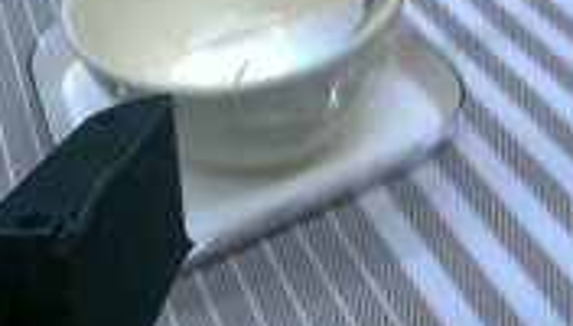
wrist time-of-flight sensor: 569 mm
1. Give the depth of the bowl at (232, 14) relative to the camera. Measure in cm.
30.8
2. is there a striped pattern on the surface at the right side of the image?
Yes, the surface there is striped.
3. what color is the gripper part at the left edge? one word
Black
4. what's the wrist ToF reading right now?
569 mm
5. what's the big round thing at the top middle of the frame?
A cream-colored bowl
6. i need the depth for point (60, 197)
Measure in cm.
7.9
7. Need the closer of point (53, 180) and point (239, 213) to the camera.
point (53, 180)
